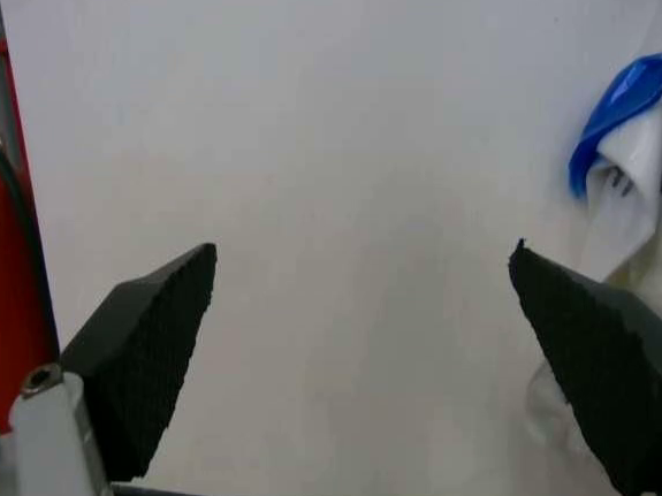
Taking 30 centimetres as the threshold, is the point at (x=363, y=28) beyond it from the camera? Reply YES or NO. YES.
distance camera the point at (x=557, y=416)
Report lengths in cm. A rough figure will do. 44
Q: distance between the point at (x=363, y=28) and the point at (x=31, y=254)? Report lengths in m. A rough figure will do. 0.51
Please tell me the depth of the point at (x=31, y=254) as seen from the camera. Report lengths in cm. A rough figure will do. 53
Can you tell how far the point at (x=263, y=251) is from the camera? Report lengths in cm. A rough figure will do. 48
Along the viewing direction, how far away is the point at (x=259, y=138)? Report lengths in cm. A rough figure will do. 46
